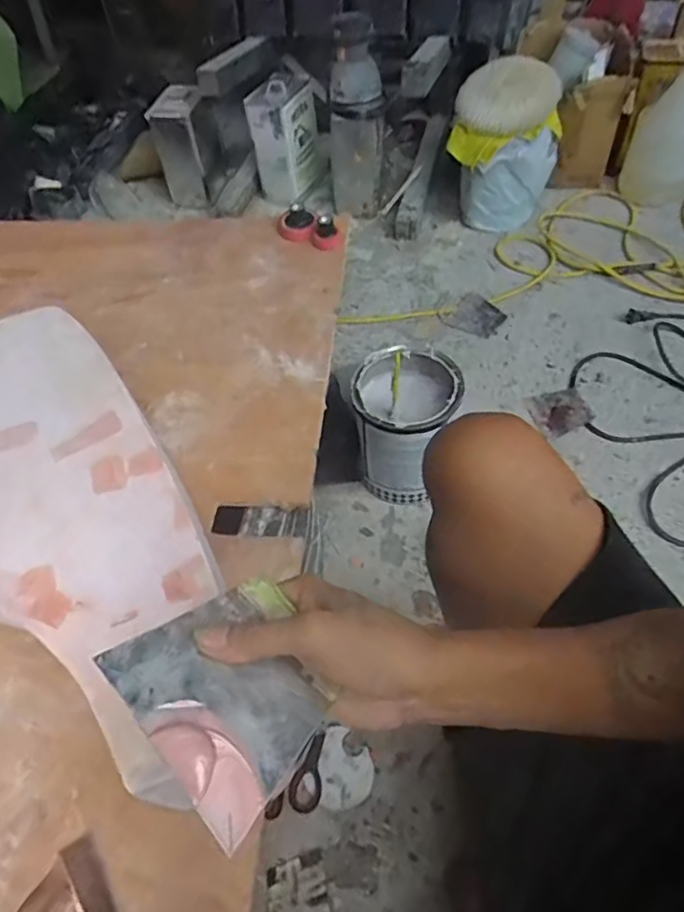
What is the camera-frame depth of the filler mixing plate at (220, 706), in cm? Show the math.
Edges: (99, 653), (235, 852)
Physical size across the line of sight ≈ 12.8 cm
Size in the image = √((235 − 99)² + (852 − 653)²) = 241 px
Focal length ≈ 570 px
Distance from the camera = focal length × physical size ÷ size in the image = 570 × 12.8 ÷ 241 = 30.3 cm
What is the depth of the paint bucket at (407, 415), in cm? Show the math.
Edges: (404, 345), (404, 504)
Physical size across the line of sight ≈ 24.7 cm
Size in the image = 504 − 345 = 159 px
Distance from the camera = focal length × physical size ÷ size in the image = 570 × 24.7 ÷ 159 = 88.5 cm
